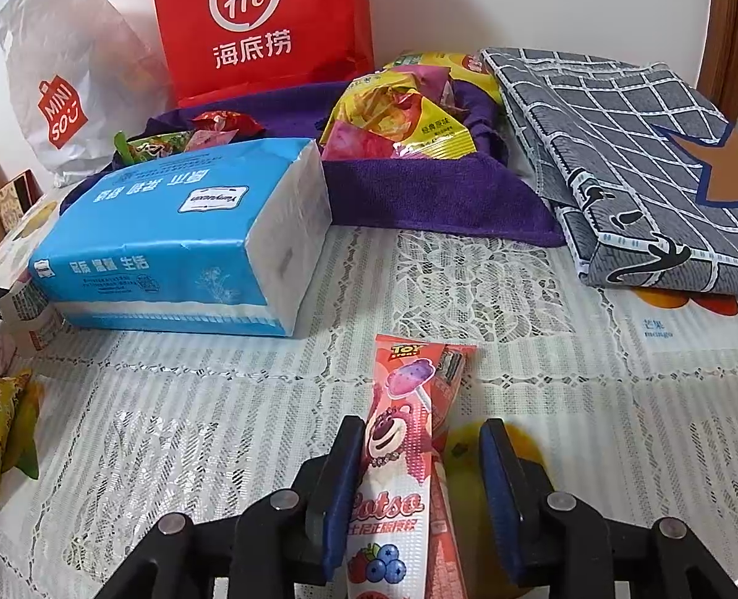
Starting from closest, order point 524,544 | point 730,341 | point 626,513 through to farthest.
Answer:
1. point 524,544
2. point 626,513
3. point 730,341

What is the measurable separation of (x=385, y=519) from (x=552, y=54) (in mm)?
452

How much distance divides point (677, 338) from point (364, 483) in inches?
6.07

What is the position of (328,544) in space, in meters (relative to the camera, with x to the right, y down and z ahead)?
(-0.010, 0.050, 0.067)

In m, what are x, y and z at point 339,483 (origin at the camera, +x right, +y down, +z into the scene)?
(-0.008, 0.043, 0.081)

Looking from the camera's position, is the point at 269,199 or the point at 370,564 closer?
the point at 370,564

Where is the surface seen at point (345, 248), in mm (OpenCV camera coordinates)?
(-12, -27, 198)

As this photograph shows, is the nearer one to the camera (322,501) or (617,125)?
(322,501)

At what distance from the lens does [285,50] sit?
0.32m

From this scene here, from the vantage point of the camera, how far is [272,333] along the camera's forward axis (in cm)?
15.5

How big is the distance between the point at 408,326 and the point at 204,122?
0.904 ft

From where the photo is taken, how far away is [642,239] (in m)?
0.13

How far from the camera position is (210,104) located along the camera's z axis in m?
0.37

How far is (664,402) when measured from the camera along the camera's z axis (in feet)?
0.37

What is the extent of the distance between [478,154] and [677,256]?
4.45 inches

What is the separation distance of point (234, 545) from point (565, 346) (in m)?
0.14

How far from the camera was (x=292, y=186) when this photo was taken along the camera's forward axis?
0.495ft

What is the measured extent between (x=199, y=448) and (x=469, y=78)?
15.16 inches

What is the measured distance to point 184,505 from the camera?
0.11 meters

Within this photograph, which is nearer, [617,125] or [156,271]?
[156,271]

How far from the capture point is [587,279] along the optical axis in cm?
16.0

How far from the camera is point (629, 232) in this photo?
135 millimetres

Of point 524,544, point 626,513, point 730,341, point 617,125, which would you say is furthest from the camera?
point 617,125
